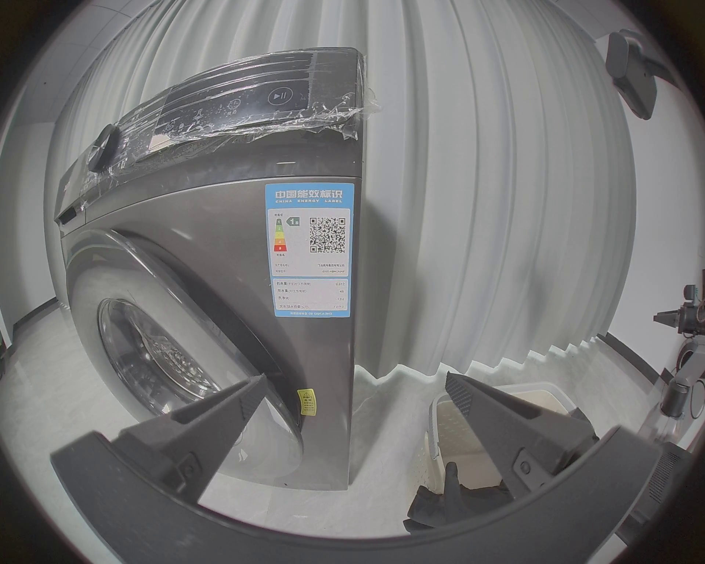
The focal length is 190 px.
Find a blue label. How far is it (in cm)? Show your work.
Position in the image: (310, 250)
Opposite edges: (268, 249), (351, 250)
Size in the image = √((351 − 268)² + (250 − 249)²) = 83 px
True size ≈ 6.6 cm
Depth = focal length × true size / size in the image = 190 × 6.6 / 83 = 15.1 cm
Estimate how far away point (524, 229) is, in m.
0.611
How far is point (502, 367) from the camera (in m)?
0.821
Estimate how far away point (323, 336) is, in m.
0.172
